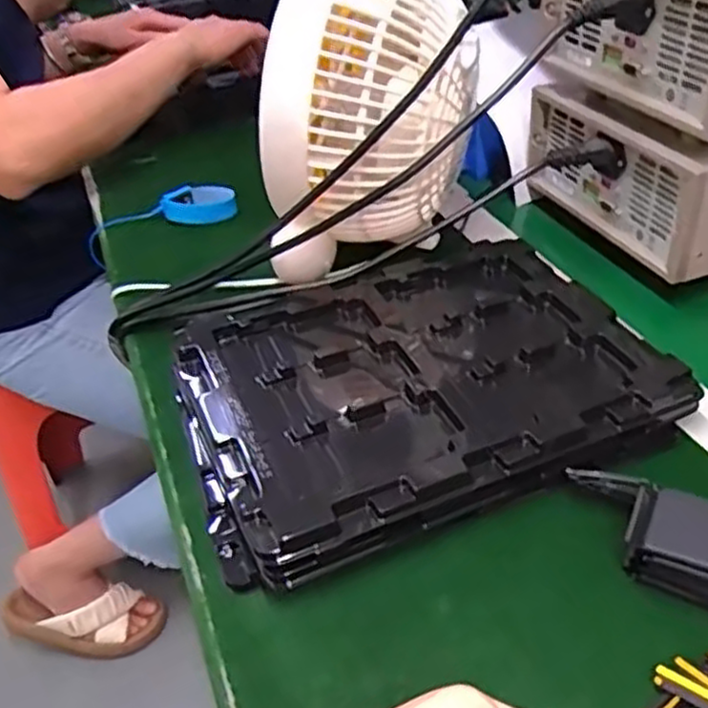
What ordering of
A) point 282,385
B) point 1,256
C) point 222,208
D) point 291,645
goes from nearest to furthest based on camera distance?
point 291,645 → point 282,385 → point 222,208 → point 1,256

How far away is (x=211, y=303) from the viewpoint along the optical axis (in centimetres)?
57.2

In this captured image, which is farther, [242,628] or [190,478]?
[190,478]

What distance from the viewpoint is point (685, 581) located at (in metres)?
0.334

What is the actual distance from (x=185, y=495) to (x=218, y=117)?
2.314 ft

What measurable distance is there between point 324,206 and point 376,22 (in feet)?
0.410

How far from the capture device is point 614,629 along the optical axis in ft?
1.091

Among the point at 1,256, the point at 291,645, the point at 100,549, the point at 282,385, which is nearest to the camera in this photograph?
the point at 291,645

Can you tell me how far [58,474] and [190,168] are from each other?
37.94 inches

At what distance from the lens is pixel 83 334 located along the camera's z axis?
37.62 inches

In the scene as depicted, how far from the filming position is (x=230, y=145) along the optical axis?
87.6 cm

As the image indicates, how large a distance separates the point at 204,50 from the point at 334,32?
418 mm

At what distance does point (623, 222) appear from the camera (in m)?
0.593

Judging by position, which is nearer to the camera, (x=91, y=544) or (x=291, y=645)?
(x=291, y=645)

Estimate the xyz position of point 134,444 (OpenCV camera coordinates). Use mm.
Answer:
(-459, 191, 1568)

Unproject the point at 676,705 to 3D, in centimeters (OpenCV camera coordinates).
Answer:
(13.9, 15.1, 29.8)

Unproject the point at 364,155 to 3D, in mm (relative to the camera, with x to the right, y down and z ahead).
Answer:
(8, -137, 520)

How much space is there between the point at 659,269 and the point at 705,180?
2.87 inches

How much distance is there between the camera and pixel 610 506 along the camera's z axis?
0.392 meters

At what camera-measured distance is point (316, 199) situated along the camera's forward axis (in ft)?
1.751

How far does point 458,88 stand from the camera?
545 mm

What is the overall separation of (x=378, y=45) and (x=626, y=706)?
421mm

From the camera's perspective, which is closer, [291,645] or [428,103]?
[291,645]
